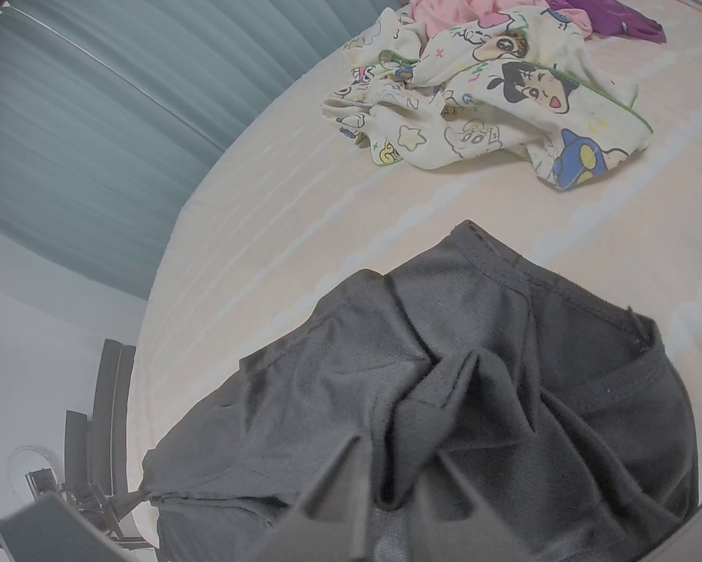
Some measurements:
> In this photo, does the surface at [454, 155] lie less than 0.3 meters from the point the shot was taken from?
yes
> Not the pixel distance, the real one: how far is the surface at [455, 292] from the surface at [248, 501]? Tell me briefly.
The Euclidean distance from the surface at [455, 292] to the surface at [248, 501] measures 0.224 meters.
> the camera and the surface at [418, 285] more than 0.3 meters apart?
no
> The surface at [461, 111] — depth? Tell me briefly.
The range from the camera to the surface at [461, 111] is 0.150 meters.
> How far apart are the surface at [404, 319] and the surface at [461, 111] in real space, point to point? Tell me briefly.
The distance separating the surface at [404, 319] and the surface at [461, 111] is roughly 0.159 meters.
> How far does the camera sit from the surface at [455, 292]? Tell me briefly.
The surface at [455, 292] sits 0.127 meters from the camera.
